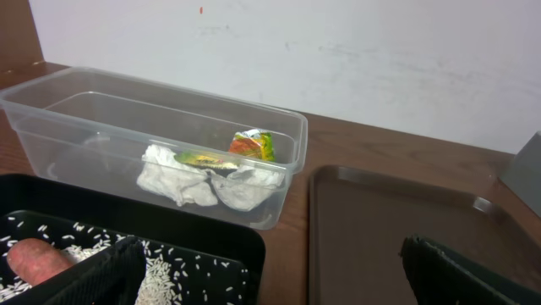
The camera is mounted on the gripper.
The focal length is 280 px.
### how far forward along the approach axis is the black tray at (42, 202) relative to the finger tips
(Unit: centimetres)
It's 15.0 cm.

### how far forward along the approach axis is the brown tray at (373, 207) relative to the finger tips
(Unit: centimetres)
It's 23.6 cm.

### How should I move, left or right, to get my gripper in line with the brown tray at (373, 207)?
Hmm, right.

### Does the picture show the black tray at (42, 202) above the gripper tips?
Yes.

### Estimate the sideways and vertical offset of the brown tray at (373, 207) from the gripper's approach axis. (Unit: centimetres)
You'd move 13.9 cm right and 16.2 cm down.

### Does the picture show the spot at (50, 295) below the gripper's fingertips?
Yes.

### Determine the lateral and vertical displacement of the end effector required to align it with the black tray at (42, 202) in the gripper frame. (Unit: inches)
It's 9.0 in left and 3.6 in down in the gripper's frame.

